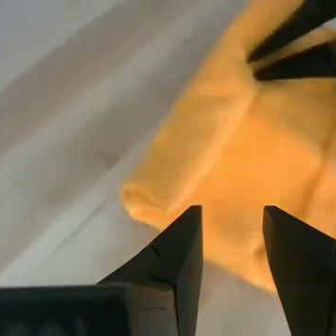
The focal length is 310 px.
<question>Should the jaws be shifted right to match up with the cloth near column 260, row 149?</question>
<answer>yes</answer>
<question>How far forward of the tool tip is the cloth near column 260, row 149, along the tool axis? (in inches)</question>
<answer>roughly 3.7 in</answer>
